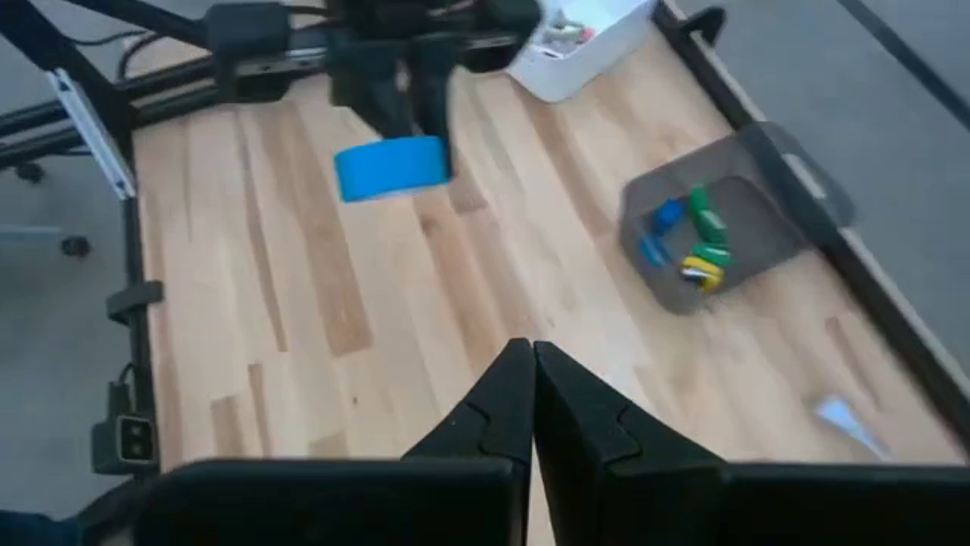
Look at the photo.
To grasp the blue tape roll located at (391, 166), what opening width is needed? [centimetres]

2.6 centimetres.

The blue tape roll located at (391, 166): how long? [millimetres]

56 millimetres.

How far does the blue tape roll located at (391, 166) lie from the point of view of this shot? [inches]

9.8 inches.

